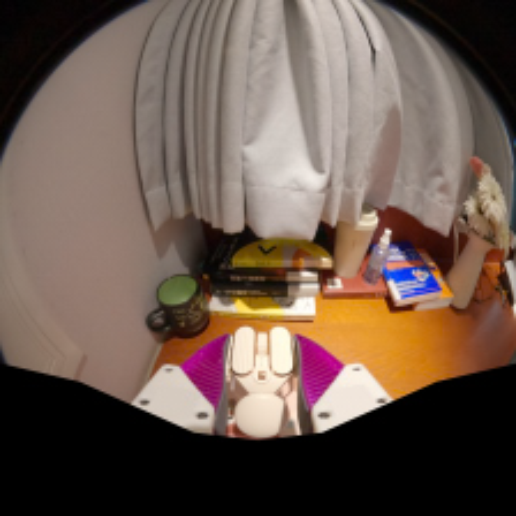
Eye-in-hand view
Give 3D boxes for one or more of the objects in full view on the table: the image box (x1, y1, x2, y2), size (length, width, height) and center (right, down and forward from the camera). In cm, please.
- black mug: [145, 274, 210, 336], [11.4, 7.7, 9.9], [-14.7, 10.2, 35.3] cm

